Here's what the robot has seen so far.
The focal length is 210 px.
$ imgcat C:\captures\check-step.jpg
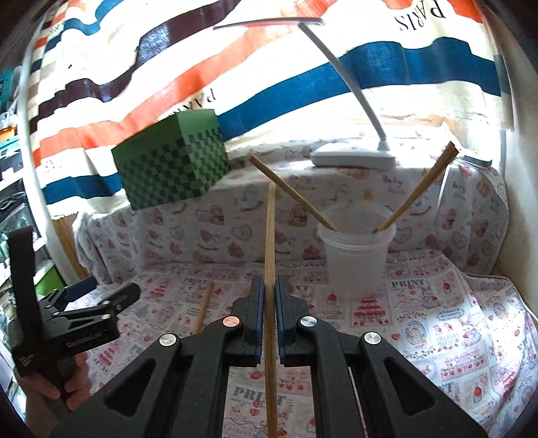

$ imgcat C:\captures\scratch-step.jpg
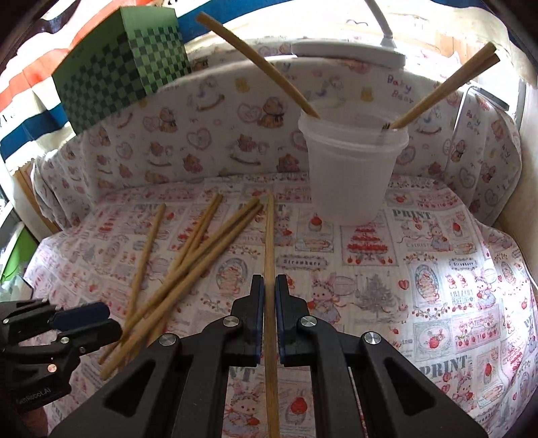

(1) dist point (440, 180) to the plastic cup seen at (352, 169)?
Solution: 19.8 cm
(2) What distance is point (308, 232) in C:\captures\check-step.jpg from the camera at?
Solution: 31.6 cm
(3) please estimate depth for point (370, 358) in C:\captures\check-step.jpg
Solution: 5.5 cm
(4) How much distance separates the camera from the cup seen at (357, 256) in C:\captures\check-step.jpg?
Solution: 20.7 cm
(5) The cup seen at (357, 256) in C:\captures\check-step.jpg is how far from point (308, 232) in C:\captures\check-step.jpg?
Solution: 11.7 cm
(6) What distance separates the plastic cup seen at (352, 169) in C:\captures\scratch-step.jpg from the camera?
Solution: 14.3 cm
